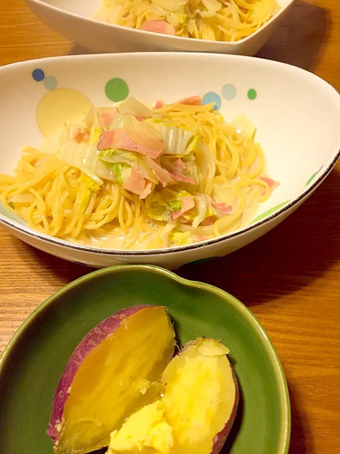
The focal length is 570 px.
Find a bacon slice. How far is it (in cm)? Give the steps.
Location: (125, 143)
Edge pixels: (100, 136), (161, 152)
Apparent size = √((161 − 100)² + (152 − 136)²) = 63 px
True size ≈ 4.2 cm
Depth = focal length × true size / apparent size = 570 × 4.2 / 63 = 38.0 cm
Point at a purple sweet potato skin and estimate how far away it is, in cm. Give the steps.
Location: (78, 360)
Edge pixels: (46, 433), (140, 304)
Apparent size = √((140 − 46)² + (433 − 304)²) = 160 px
True size ≈ 8.7 cm
Depth = focal length × true size / apparent size = 570 × 8.7 / 160 = 31.0 cm
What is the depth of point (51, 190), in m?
0.408
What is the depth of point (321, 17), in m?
0.539
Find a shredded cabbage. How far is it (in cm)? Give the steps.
Location: (85, 159)
Edge pixels: (61, 146), (115, 176)
Apparent size = √((115 − 61)² + (176 − 146)²) = 62 px
True size ≈ 4.3 cm
Depth = focal length × true size / apparent size = 570 × 4.3 / 62 = 39.5 cm
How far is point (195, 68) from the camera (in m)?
0.445
